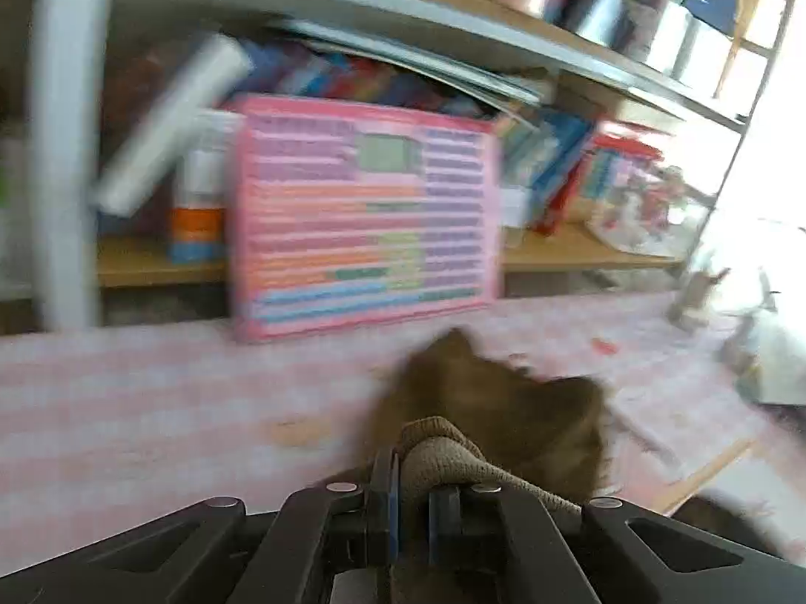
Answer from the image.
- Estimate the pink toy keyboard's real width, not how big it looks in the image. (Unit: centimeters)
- about 19.2 cm
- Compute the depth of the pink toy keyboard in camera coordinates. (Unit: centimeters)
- about 46.3 cm
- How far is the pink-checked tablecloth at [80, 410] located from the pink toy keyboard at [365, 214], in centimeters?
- about 27.7 cm
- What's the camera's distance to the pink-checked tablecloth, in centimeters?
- about 31.6 cm
